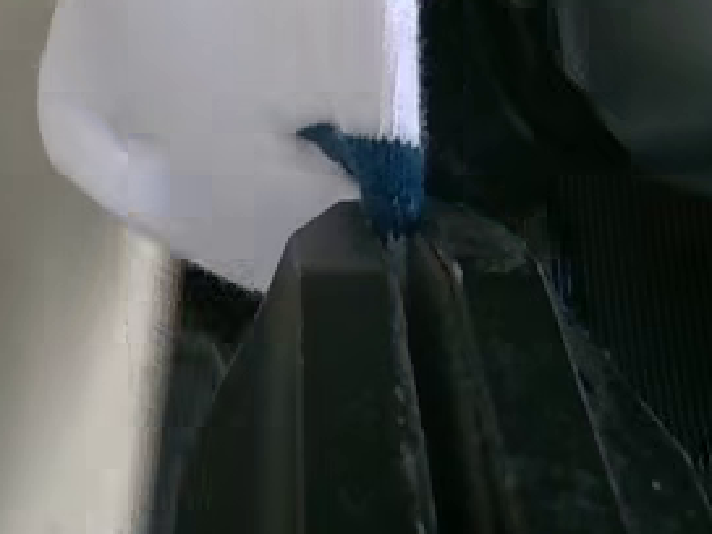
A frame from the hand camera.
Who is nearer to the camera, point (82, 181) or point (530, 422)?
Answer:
Should be point (530, 422).
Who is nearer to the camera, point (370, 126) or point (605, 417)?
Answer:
Should be point (605, 417).
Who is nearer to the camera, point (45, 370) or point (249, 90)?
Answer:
Should be point (249, 90).
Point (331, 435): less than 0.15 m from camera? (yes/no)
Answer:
Yes.
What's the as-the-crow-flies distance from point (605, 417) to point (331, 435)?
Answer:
My estimate is 0.017 m.
